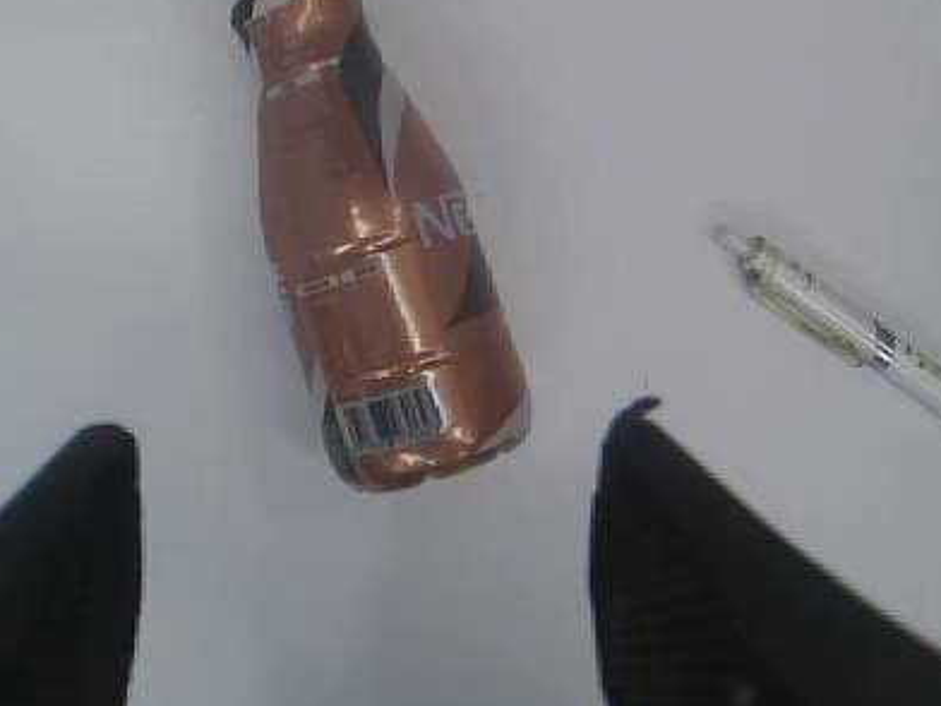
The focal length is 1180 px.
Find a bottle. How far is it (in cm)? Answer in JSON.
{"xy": [409, 361], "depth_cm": 29.7}
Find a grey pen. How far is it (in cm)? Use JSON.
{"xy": [783, 284], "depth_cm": 35.2}
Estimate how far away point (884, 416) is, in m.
0.361
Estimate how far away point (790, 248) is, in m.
0.362
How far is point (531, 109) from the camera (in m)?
0.359
